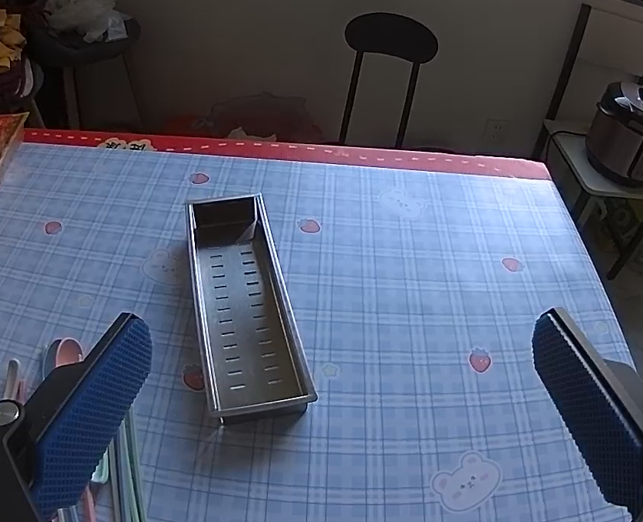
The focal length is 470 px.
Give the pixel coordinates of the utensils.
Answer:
[110, 467]

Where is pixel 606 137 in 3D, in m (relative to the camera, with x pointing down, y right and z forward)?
(-0.338, 0.854, 1.191)

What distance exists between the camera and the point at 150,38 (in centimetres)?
126.8

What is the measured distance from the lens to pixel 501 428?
1.444ft

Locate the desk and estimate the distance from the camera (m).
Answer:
(418, 282), 0.567 m

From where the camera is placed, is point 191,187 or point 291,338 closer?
point 291,338

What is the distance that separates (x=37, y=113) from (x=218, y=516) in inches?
41.15

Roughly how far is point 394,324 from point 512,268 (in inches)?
7.36

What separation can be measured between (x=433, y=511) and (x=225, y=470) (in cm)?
19.1

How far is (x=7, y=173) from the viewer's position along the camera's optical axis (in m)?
0.64

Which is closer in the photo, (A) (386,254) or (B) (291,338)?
(B) (291,338)

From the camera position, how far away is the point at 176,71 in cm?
135.4

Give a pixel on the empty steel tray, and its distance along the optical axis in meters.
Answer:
[245, 305], 0.529 meters

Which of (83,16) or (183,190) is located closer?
(183,190)

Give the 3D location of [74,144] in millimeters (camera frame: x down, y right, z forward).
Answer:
(-181, -422, 704)

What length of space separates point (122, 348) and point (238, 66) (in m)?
1.40

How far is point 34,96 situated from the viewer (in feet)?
3.36

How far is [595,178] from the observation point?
125.9 cm

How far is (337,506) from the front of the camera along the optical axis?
1.270 feet

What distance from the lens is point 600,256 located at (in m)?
1.61
